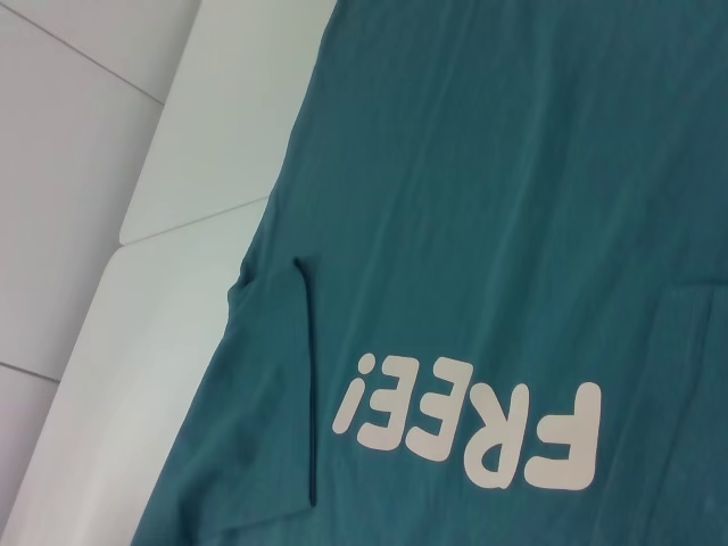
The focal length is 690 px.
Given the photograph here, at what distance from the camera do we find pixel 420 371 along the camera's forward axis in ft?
1.280

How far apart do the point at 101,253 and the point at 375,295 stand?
544mm

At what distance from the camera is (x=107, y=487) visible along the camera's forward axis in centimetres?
61.0

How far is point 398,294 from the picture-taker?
0.430 m

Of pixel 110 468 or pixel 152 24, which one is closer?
pixel 110 468

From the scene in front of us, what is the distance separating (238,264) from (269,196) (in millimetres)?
66

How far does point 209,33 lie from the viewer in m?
0.910

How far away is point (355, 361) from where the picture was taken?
1.423 feet

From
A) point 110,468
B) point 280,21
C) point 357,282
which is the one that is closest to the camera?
point 357,282

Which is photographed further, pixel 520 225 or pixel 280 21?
pixel 280 21

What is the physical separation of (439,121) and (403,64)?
0.291 ft

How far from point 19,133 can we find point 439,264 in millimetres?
630

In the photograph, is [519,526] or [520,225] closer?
[519,526]

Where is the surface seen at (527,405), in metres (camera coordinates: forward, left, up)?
(0.330, -0.075, -0.062)

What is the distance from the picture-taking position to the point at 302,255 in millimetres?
529

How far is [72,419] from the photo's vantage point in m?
0.728

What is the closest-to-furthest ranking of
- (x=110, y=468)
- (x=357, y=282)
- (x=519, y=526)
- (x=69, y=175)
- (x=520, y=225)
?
(x=519, y=526) → (x=520, y=225) → (x=357, y=282) → (x=110, y=468) → (x=69, y=175)

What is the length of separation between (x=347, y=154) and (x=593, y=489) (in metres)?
0.329

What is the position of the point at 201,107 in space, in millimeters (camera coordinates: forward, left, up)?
(819, 200, 199)

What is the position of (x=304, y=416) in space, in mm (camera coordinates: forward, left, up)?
(447, 43, -92)

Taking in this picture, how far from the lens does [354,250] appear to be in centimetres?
48.2

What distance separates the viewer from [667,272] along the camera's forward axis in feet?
0.998

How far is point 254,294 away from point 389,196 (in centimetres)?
13.9
